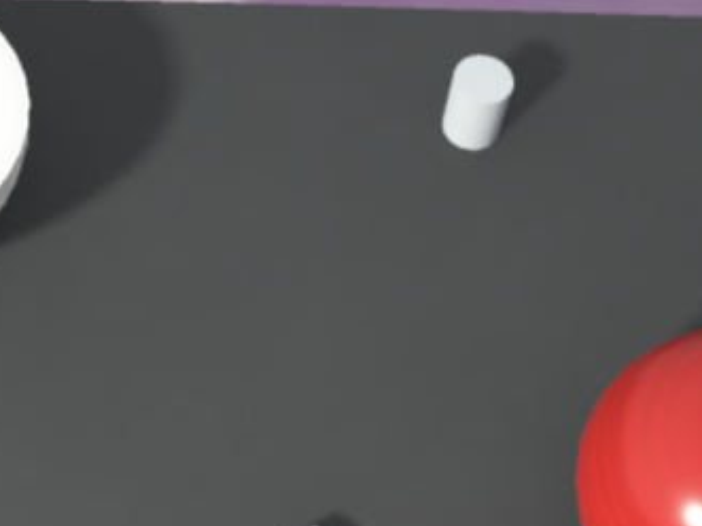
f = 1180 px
**Question:** does the camera sit more than 20 inches from the cap at pixel (478, 102)
**Answer:** No.

**Question:** Check which of the surface at (516, 465) and the surface at (484, 1) is farther from the camera.
**Answer:** The more distant is the surface at (484, 1).

**Question:** Between the cap at pixel (478, 102) and the surface at (179, 145), what's the distance?
**Answer:** The distance is about 3.7 inches.

**Question:** Compared with the surface at (285, 463), is the surface at (179, 145) farther from the camera?
**Answer:** Yes.

**Question:** Along the viewing direction, how far away is the surface at (467, 401)?
**Answer:** About 13.4 inches from the camera.

**Question:** depth from camera for the surface at (633, 60)
**Answer:** Somewhere near 16.2 inches.

**Question:** How far into the scene is the surface at (111, 355), counting from the camera?
**Answer:** Its depth is about 13.4 inches.

